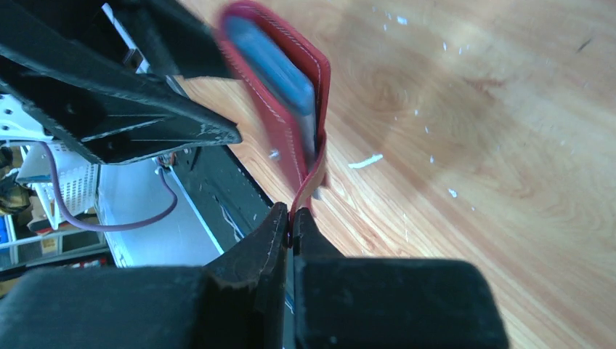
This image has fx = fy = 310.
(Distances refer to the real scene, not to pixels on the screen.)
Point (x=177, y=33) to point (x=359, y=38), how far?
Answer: about 14 centimeters
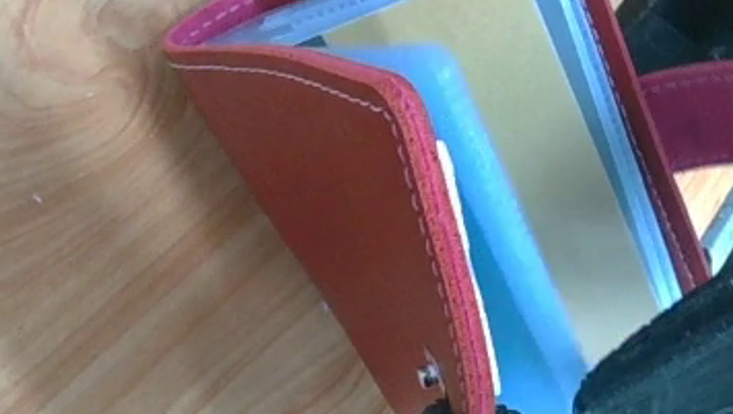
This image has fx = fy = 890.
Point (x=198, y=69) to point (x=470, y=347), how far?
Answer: about 7 centimeters
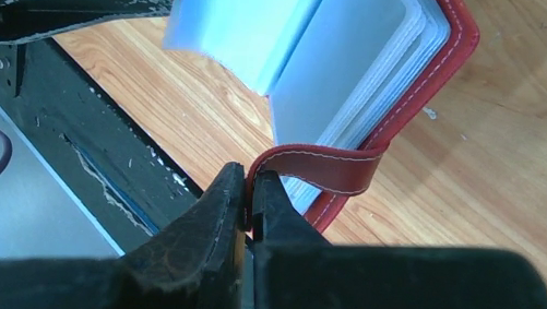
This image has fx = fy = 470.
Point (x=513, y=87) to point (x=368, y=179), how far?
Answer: about 6 centimeters
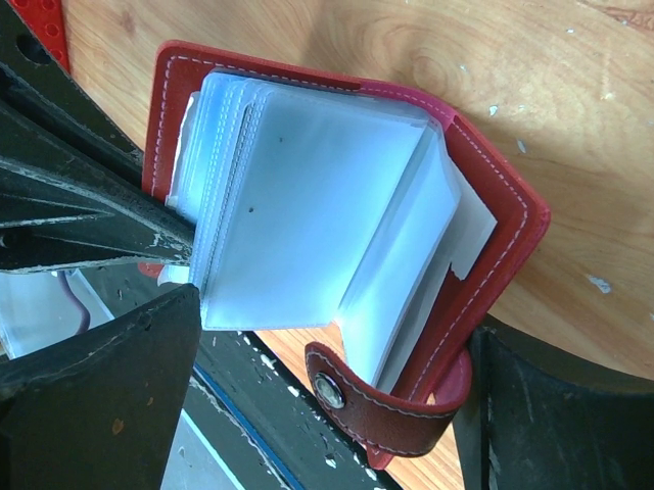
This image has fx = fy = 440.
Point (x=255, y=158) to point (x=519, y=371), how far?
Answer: about 8 centimeters
